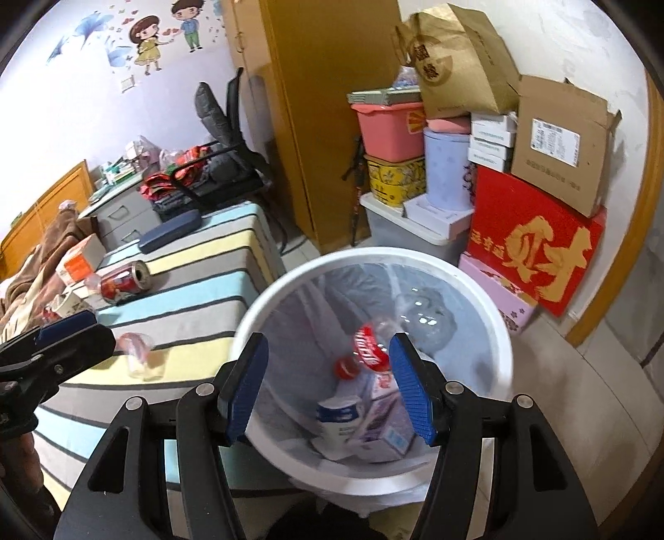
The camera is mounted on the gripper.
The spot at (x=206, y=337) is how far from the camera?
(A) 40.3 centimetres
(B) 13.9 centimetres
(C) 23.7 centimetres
(C) 23.7 centimetres
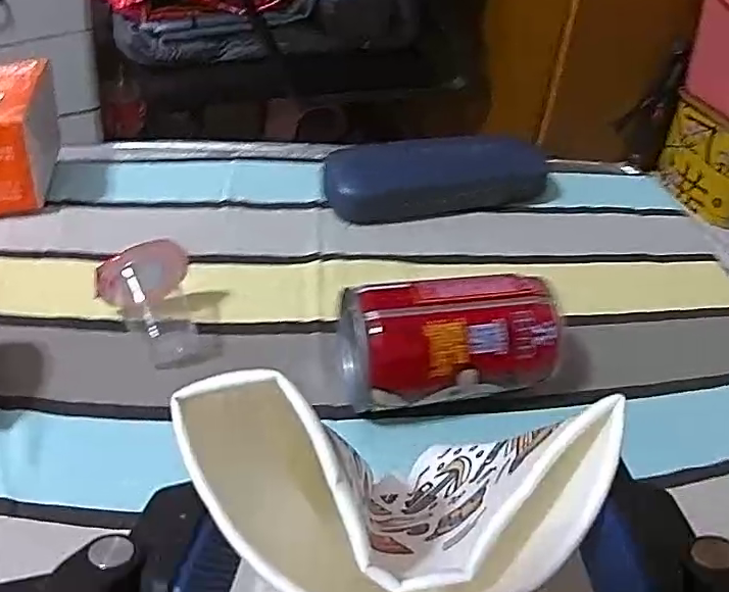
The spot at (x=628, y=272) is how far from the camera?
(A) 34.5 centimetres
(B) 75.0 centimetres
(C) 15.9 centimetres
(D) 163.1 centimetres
(A) 34.5 centimetres
